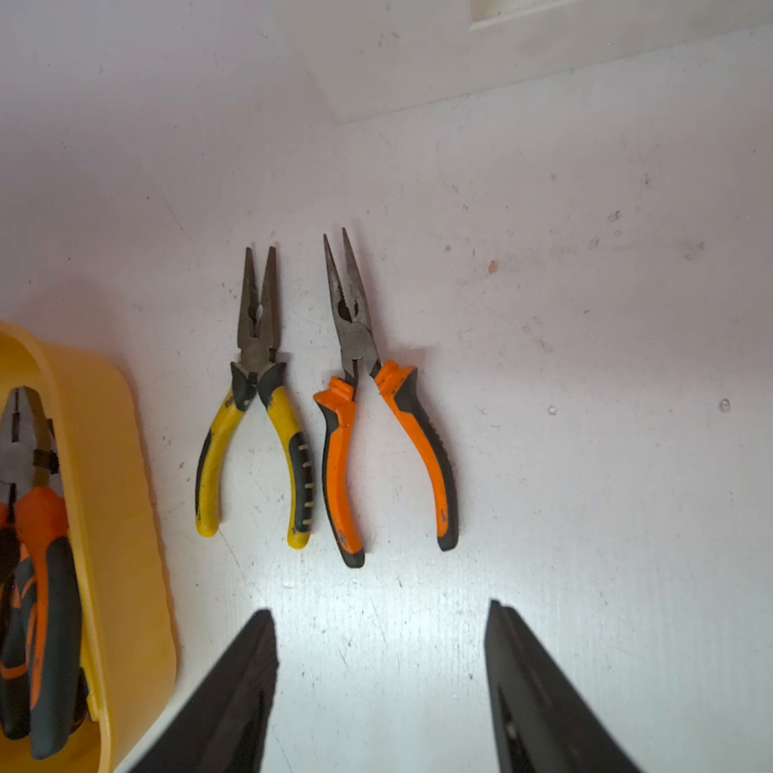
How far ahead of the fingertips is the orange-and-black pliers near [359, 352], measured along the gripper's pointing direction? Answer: about 152mm
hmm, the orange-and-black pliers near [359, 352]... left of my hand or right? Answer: left
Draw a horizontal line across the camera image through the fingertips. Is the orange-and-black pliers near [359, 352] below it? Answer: no
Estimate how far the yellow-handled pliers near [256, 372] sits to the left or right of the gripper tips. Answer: 81mm to the left
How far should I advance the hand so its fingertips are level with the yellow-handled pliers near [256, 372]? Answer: about 164mm
